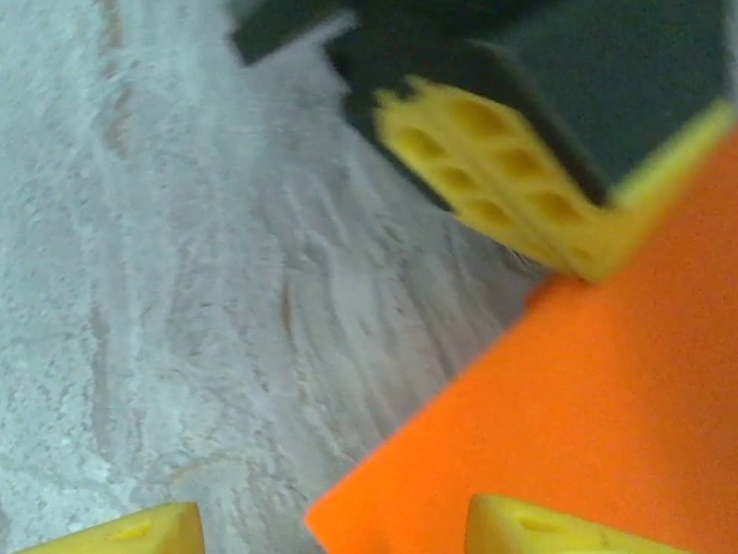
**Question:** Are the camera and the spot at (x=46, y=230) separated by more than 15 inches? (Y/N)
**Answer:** N

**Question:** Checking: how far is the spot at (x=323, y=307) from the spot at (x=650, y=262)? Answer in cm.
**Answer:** 8.9 centimetres

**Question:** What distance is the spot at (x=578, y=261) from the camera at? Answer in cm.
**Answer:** 12.8 centimetres

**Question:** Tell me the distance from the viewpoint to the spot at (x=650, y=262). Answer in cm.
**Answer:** 14.1 centimetres

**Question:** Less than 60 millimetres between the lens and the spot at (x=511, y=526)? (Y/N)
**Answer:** N

